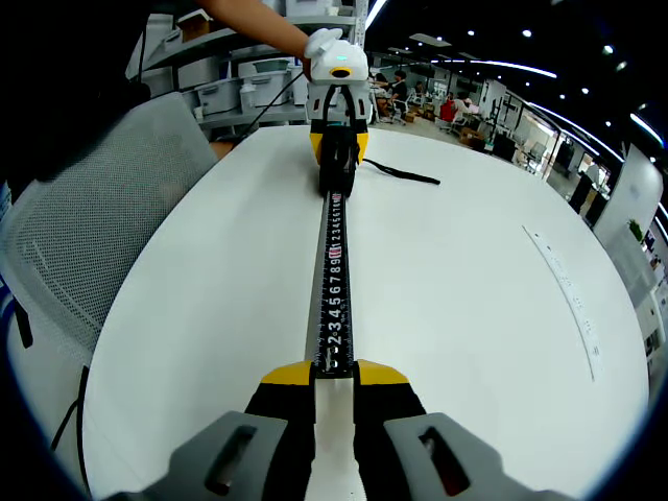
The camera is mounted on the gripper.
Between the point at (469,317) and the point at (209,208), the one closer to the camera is the point at (469,317).
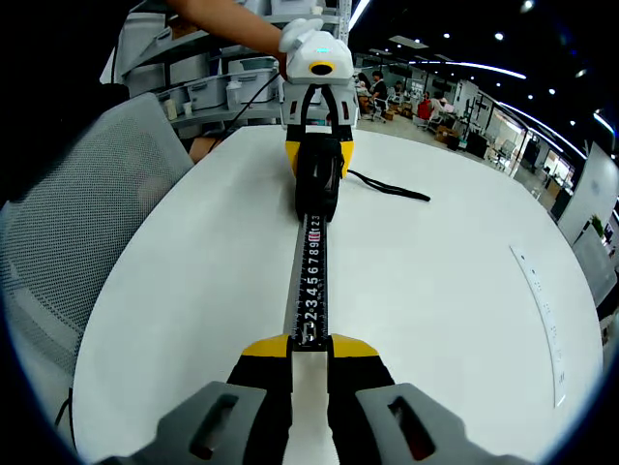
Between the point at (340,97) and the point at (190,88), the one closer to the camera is the point at (340,97).
